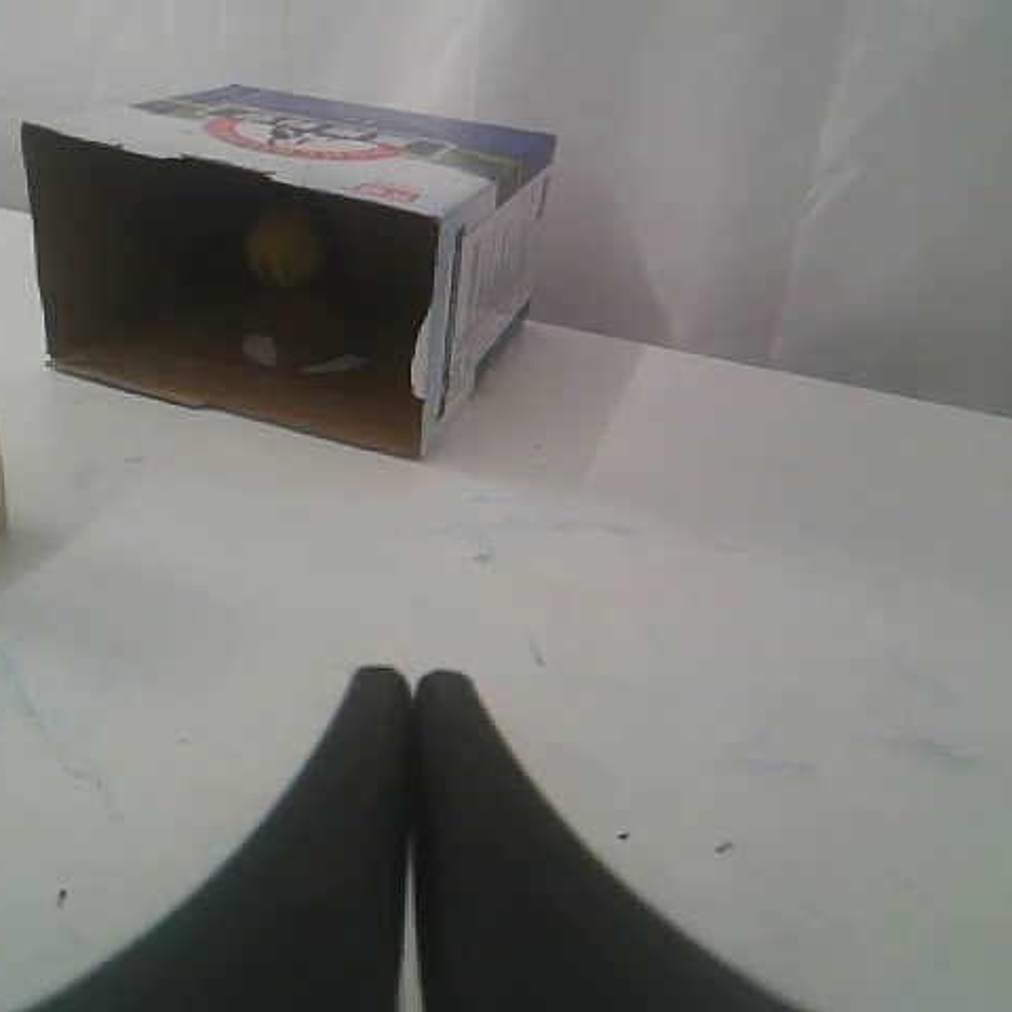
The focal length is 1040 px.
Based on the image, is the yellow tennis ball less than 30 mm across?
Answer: no
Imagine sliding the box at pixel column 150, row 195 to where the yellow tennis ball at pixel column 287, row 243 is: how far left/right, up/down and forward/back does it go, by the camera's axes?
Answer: right by 80 mm, down by 17 mm and forward by 63 mm
